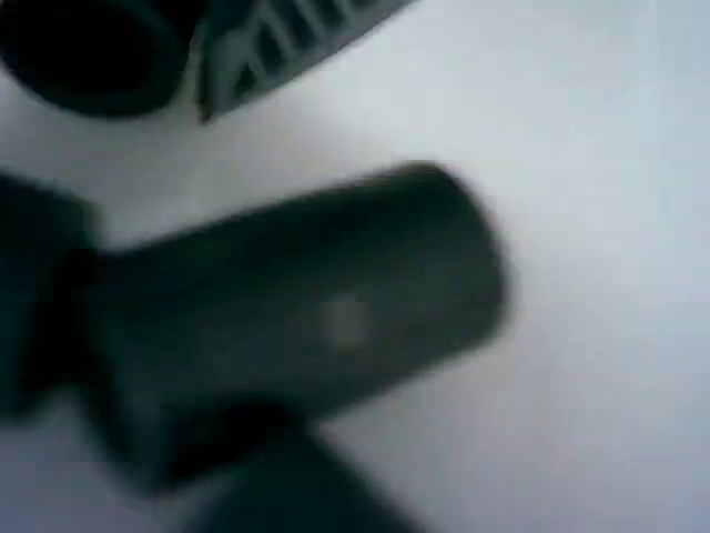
### Estimate, in the real 3D scene, the distance from the surface at (499, 223) to the surface at (117, 146). Use centimeters.
around 9.4 cm

### the camera and the surface at (117, 146) more than 9 cm apart? True or false?
true

### Quick one: depth of the surface at (499, 223) in centimeters?
around 12.6 cm

### please estimate depth for the surface at (708, 162)
Use centimeters.
around 11.5 cm

